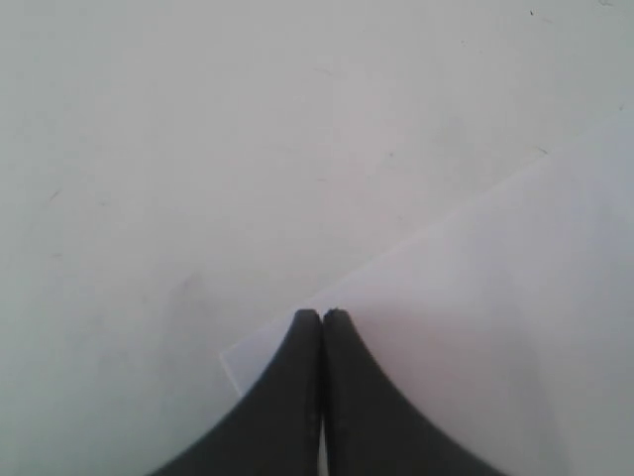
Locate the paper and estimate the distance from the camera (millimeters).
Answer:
[494, 297], 171 millimeters

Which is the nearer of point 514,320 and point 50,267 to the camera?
point 50,267

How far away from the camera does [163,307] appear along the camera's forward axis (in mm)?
118

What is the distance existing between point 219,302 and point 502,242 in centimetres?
11.3

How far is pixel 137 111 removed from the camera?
137 mm

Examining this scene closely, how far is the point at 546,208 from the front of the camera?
20.5cm

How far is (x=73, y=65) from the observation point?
134 millimetres

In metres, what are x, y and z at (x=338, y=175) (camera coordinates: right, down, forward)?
(0.008, -0.014, 0.161)

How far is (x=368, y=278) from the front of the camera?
149 millimetres

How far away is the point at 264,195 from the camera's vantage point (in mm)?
145

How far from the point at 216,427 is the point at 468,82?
19.0 cm

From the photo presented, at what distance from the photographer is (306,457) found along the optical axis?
0.204ft

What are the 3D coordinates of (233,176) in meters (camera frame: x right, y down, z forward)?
(-0.024, -0.012, 0.142)

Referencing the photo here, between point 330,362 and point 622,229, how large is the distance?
0.633ft

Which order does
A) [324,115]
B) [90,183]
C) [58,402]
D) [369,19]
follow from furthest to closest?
[369,19]
[324,115]
[90,183]
[58,402]

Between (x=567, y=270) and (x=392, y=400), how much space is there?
145mm

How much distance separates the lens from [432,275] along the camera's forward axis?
0.531ft

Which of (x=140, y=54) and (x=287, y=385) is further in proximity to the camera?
(x=140, y=54)
